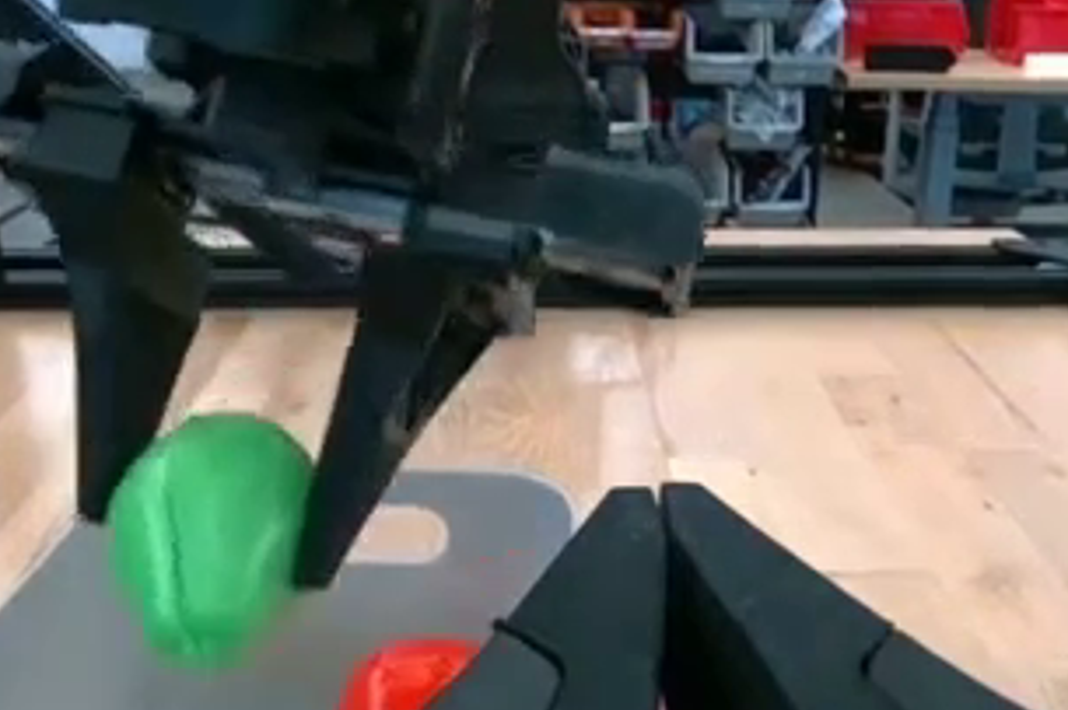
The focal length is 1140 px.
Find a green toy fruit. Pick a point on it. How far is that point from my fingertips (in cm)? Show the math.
Where the fingertips would meet: pixel (648, 531), depth ≈ 10.9 cm
Green toy fruit: pixel (204, 508), depth ≈ 22.6 cm
Ahead = object depth - fingertip depth = 22.6 - 10.9 = 11.7 cm
Right of the fingertips ≈ -7.7 cm
Down from the fingertips ≈ 1.6 cm
Total distance = √(ahead² + right² + down²) = √(11.7² + (-7.7)² + 1.6²) = 14.1 cm
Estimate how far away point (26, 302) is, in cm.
70.3
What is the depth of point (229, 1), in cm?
18.6
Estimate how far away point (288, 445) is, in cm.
24.7
